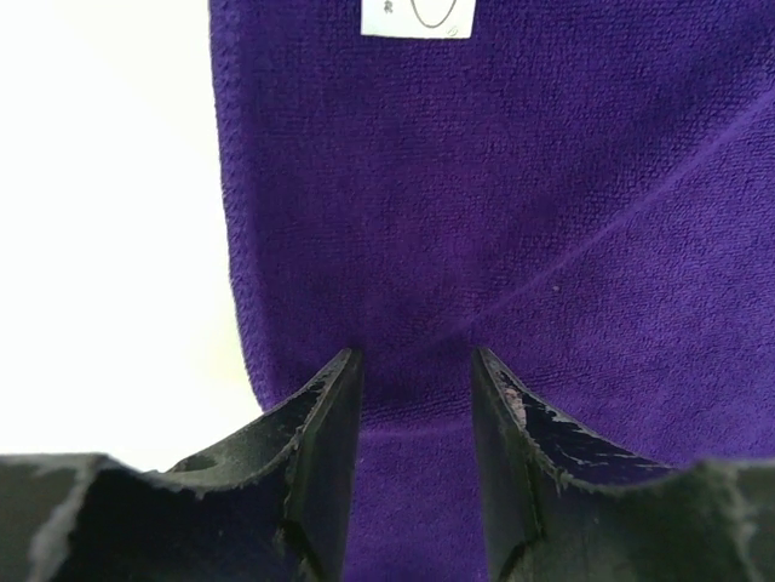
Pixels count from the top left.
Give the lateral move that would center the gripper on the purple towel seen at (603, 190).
4.9 cm right
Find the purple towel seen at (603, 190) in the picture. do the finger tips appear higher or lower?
lower
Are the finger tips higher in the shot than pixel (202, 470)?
yes
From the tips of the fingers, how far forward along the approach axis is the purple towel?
approx. 2.4 cm
